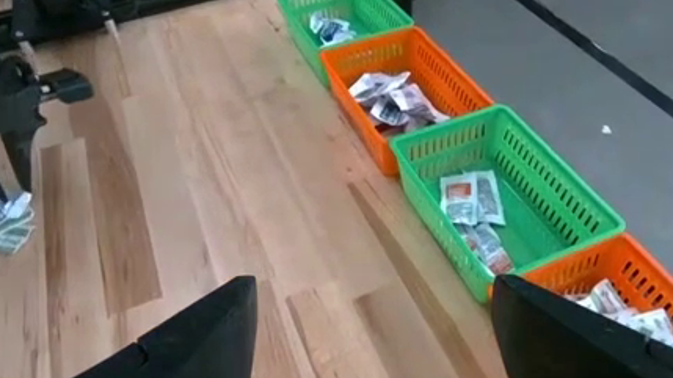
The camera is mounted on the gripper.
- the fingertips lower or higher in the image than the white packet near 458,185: Lower
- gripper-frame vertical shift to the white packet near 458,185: Down 83 mm
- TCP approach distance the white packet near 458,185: 325 mm
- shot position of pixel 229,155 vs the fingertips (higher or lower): Higher
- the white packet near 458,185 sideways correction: Right 97 mm
